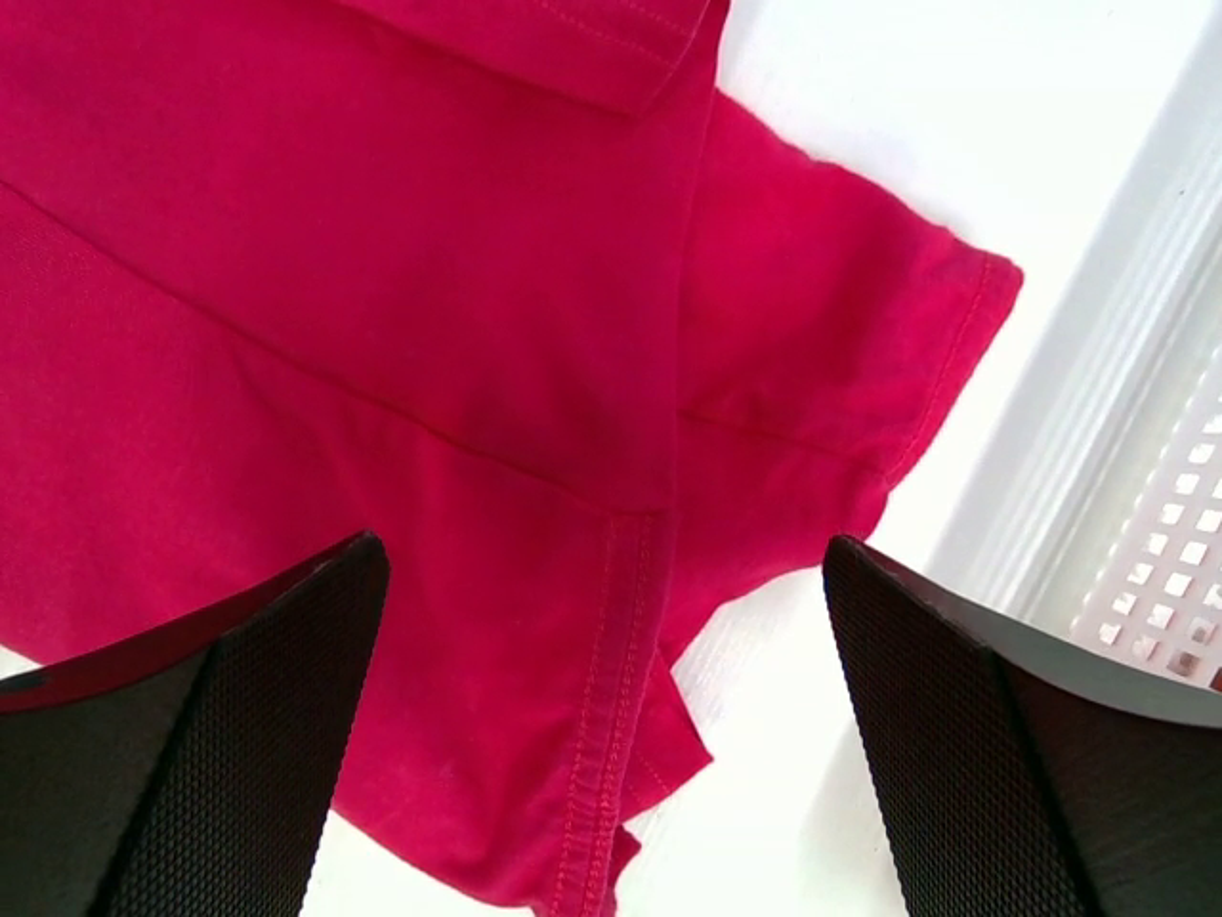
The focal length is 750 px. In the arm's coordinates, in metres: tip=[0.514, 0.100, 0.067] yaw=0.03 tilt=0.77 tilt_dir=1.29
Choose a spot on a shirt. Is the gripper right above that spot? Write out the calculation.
Shirt: pixel (384, 344)
Spot straight below the gripper: (574, 523)
Error right in the picture ≈ -0.041 m
Error up in the picture ≈ 0.040 m
Picture right, in the arm's axes = (cos(yaw), sin(yaw)) = (cos(0.03), sin(0.03)) = (1.000, 0.030)
Picture up, in the arm's axes = (-sin(yaw), cos(yaw)) = (-0.030, 1.000)
Move = error right * picture right + error up * picture up = -0.041 * (1.000, 0.030) + 0.040 * (-0.030, 1.000) = (-0.042, 0.039) m
Target = tip + move = (0.514, 0.100) + (-0.042, 0.039) = (0.472, 0.139) m
Length of the move = sqrt((-0.042)^2 + 0.039^2) = 0.057 m
Lined up (within 0.02 m)? 0.057 >= 0.02, so no
